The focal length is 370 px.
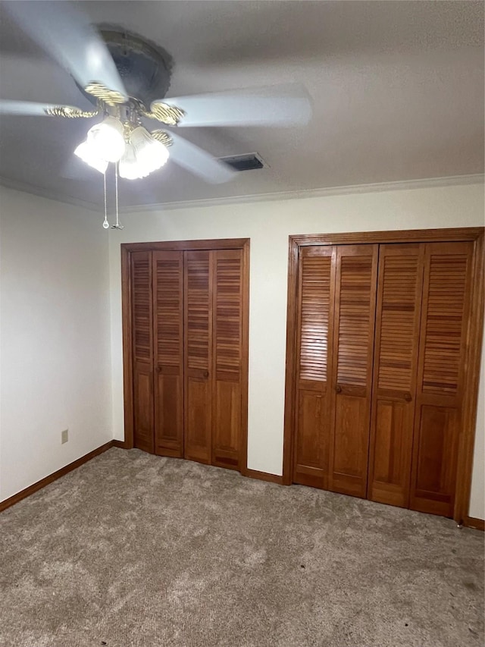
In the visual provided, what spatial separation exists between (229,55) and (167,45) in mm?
184

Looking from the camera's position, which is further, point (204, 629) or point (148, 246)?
point (148, 246)

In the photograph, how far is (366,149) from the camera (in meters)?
1.90

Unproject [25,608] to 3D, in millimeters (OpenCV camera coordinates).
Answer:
(-1094, 1436, 1860)

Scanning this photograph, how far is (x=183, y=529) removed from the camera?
8.16ft

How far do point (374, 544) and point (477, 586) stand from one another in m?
0.56

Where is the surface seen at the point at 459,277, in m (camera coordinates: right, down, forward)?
(1.47, -0.31, 2.50)

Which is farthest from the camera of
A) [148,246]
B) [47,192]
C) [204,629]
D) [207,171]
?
[148,246]

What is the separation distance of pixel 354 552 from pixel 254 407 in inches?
48.9

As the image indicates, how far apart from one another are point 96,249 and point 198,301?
3.57 ft

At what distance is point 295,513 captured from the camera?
2.68 metres

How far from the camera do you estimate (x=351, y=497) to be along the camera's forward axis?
2877mm

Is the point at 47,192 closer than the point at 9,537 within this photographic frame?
No

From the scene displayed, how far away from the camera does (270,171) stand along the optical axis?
2.23m

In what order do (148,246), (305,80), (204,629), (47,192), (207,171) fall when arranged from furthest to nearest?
(148,246), (47,192), (207,171), (204,629), (305,80)

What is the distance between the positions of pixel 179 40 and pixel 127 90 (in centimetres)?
21

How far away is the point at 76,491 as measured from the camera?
2.91m

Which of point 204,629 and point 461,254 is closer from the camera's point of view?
point 204,629

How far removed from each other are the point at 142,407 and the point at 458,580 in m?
2.76

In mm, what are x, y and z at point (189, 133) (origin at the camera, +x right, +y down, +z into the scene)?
(-242, -860, 1670)

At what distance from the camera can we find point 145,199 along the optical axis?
306 centimetres

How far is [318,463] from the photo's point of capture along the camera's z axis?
2.98 meters

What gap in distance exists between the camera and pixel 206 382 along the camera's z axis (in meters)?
3.31
